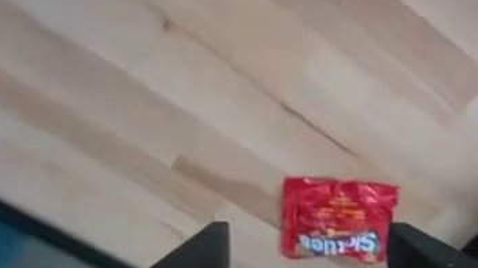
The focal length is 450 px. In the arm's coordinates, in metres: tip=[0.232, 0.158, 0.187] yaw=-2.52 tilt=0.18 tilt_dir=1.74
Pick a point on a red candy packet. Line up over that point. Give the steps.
Red candy packet: at (337, 209)
Going straight down, the gripper lands at: (319, 48)
Error right in the picture ≈ 0.018 m
Error up in the picture ≈ -0.112 m
Picture right, in the arm's axes = (cos(yaw), sin(yaw)) = (cos(-2.52), sin(-2.52)) = (-0.813, -0.582)
Picture up, in the arm's axes = (-sin(yaw), cos(yaw)) = (0.582, -0.813)
Move = error right * picture right + error up * picture up = 0.018 * (-0.813, -0.582) + (-0.112) * (0.582, -0.813) = (-0.080, 0.081) m
New position = tip + move = (0.232, 0.158) + (-0.080, 0.081) = (0.152, 0.239) m
Length of the move = sqrt((-0.080)^2 + 0.081^2) = 0.114 m
Already lined up (within 0.02 m)? 0.114 >= 0.02, so no
